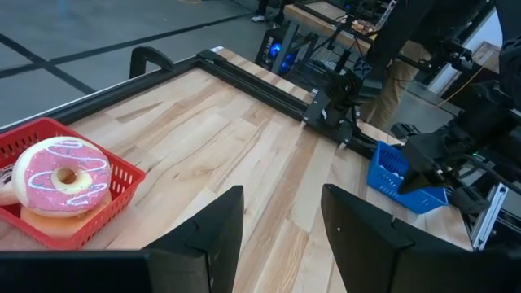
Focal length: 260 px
If the robot collected items in top-down order as shown in the photo, which of the doughnut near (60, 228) or the pink-iced donut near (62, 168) would be collected earlier? Answer: the pink-iced donut
If this photo were rotated 90 degrees clockwise, would the doughnut end up nearer the top or bottom? Answer: top
Would a small pan to the left move the doughnut closer to the edge of the picture? Answer: no
